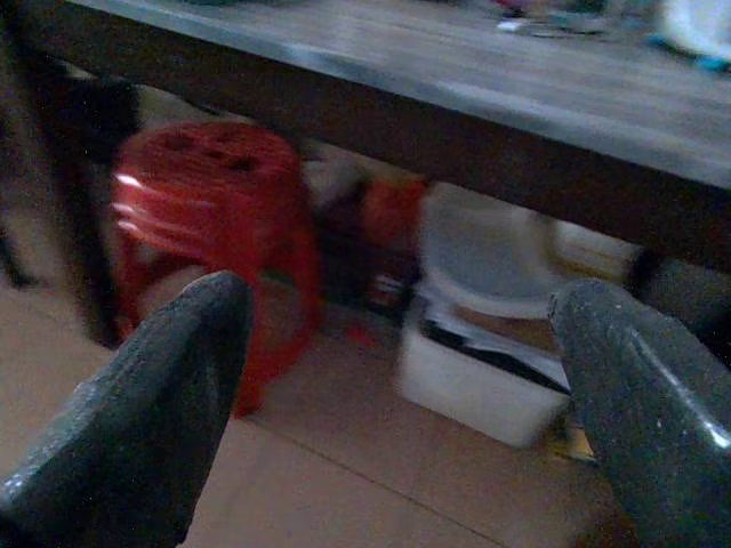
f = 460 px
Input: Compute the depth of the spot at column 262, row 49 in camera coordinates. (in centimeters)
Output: Its depth is about 38.8 cm.
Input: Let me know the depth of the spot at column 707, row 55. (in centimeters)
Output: Around 55.1 cm.
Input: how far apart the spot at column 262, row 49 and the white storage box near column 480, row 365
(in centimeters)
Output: Just about 57.9 cm.
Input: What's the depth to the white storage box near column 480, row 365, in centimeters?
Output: It's 76.0 cm away.
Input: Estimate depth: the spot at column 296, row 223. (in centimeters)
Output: 75.2 cm or so.
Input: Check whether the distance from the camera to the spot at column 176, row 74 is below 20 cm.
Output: No
